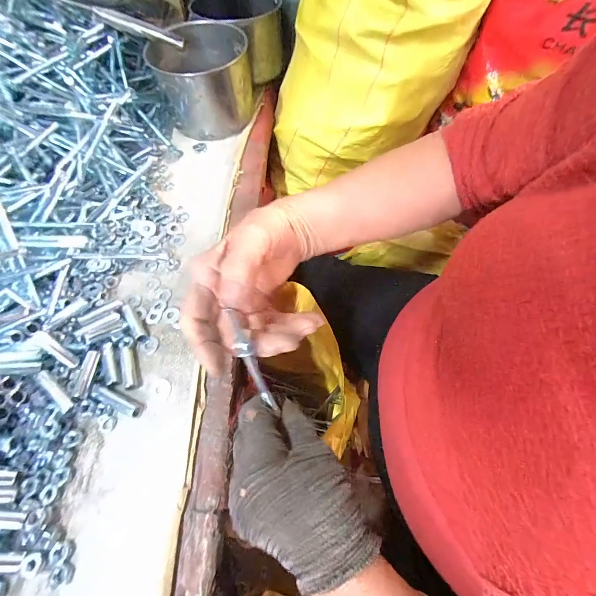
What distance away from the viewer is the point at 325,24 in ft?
1.410

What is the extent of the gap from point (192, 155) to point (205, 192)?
80 mm

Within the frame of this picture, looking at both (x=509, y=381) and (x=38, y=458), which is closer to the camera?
(x=509, y=381)

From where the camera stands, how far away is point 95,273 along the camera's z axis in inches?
13.99

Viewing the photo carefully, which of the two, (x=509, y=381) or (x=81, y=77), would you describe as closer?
(x=509, y=381)

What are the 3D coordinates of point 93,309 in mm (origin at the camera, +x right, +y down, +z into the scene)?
(-207, 11, 335)

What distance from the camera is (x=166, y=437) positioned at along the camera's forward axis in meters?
0.285

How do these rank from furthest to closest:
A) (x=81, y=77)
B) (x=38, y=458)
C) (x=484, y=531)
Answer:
(x=81, y=77) > (x=38, y=458) > (x=484, y=531)

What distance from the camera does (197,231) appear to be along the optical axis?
40.3cm

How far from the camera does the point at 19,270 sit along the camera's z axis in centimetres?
30.3

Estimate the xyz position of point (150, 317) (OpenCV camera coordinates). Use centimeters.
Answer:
(-15.2, 2.0, 34.4)

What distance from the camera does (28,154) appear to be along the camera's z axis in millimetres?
372

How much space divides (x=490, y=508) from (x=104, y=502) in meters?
0.276

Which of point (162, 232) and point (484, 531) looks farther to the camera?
point (162, 232)

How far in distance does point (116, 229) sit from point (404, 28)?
409 mm

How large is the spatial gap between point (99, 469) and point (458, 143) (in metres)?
0.421

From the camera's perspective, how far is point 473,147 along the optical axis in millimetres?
286

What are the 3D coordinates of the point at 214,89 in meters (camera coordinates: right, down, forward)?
(-0.107, -0.267, 0.425)

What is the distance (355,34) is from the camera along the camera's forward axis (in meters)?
0.410

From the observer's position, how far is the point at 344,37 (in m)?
0.419

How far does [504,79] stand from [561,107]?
27.3cm

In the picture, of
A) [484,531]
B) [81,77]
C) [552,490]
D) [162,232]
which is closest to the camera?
[552,490]

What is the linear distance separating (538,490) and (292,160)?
50.7 centimetres
